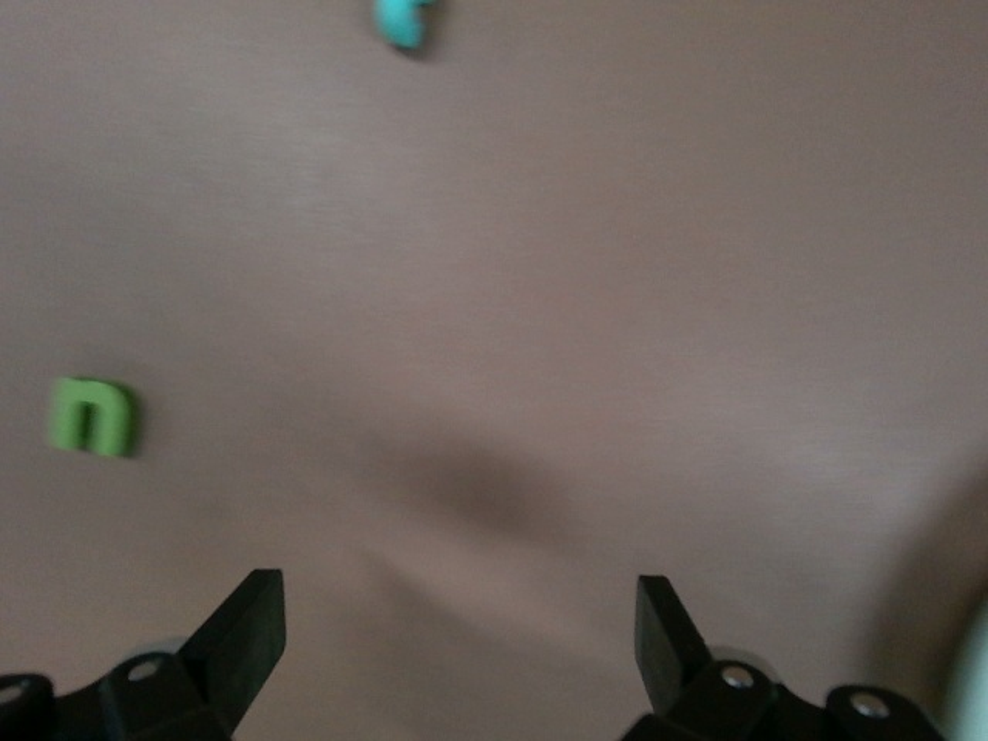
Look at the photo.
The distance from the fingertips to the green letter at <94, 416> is 14.0 centimetres.
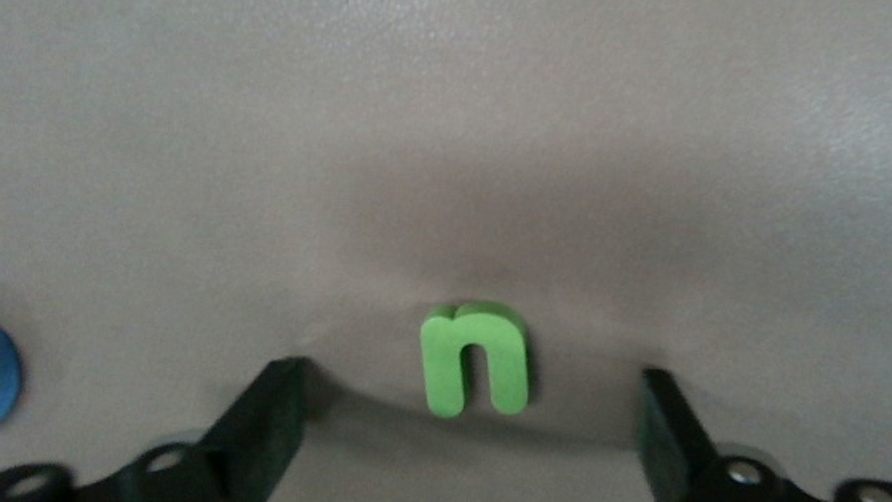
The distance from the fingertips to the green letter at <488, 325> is 3.9 centimetres.
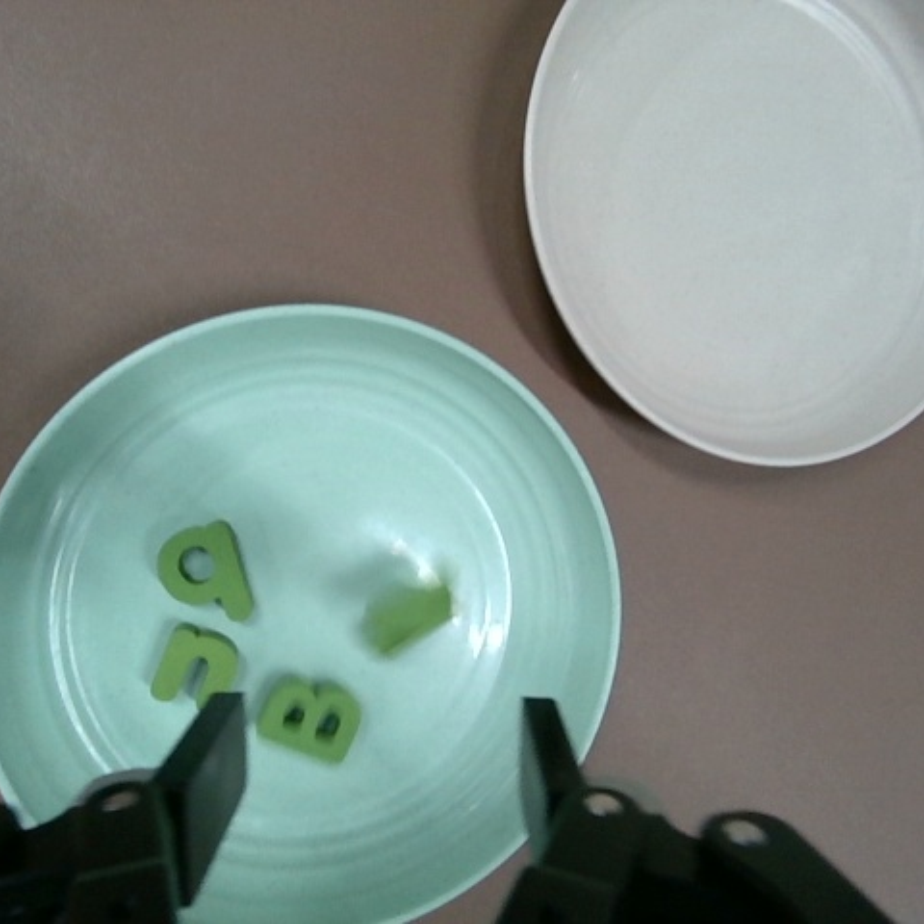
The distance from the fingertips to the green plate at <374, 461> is 10.8 centimetres.
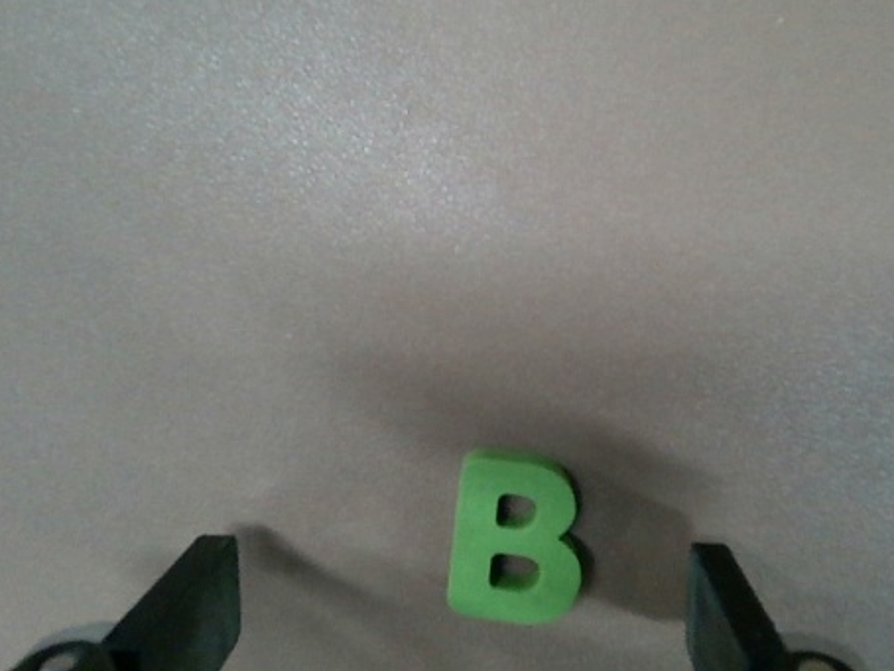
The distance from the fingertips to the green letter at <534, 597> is 2.4 centimetres.
